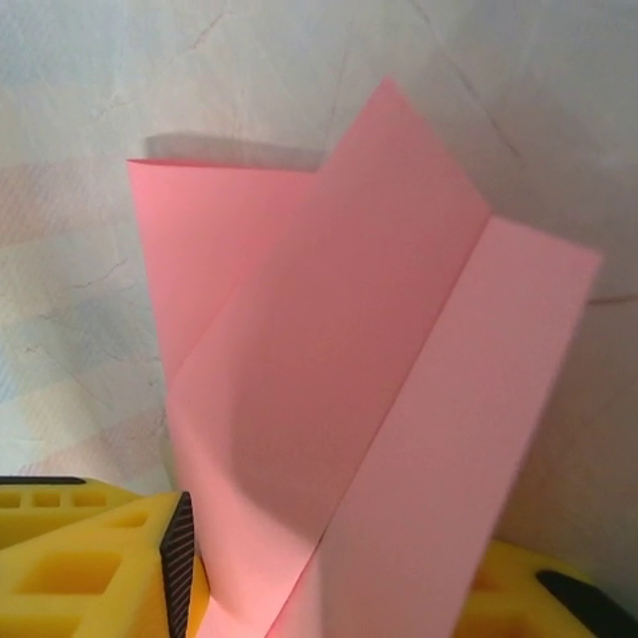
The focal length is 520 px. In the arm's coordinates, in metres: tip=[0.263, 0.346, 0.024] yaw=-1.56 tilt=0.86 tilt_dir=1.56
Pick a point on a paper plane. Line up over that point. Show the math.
Paper plane: at (359, 346)
Where the gripper would land: (267, 509)
Offset right in the picture: about 0.013 m
Offset up in the picture: about 0.038 m
Picture right, in the arm's axes = (cos(yaw), sin(yaw)) = (cos(-1.56), sin(-1.56)) = (0.011, -1.000)
Picture up, in the arm's axes = (-sin(yaw), cos(yaw)) = (1.000, 0.011)
Move = offset right * picture right + offset up * picture up = 0.013 * (0.011, -1.000) + 0.038 * (1.000, 0.011) = (0.038, -0.013) m
Target = tip + move = (0.263, 0.346) + (0.038, -0.013) = (0.301, 0.333) m
Length of the move = sqrt(0.038^2 + (-0.013)^2) = 0.040 m
Lined up before moving (within 0.02 m)? 0.040 >= 0.02, so no
